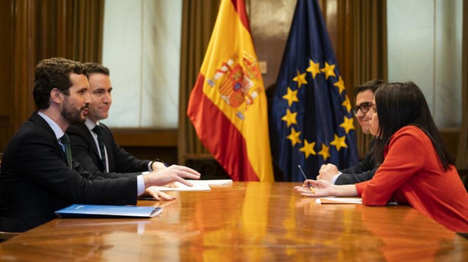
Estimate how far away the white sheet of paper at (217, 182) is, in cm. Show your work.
Edges: (197, 181), (232, 180)
Actual size ≈ 20.3 cm
Size in the image = √((232 - 197)² + (181 - 180)²) = 35 px
Focal length ≈ 560 px
Distance = focal length · actual size / size in the image = 560 · 20.3 / 35 = 324.8 cm
